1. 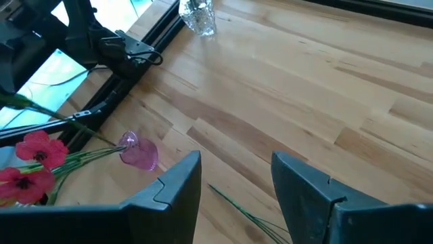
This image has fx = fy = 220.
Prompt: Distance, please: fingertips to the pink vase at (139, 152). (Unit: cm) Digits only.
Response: 35.8

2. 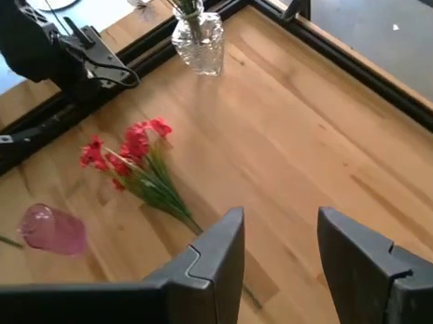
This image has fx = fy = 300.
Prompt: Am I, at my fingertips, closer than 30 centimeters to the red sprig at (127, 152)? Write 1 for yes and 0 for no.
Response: 0

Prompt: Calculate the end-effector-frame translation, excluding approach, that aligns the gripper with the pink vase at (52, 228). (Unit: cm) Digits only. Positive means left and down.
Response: [+28.4, +16.0]

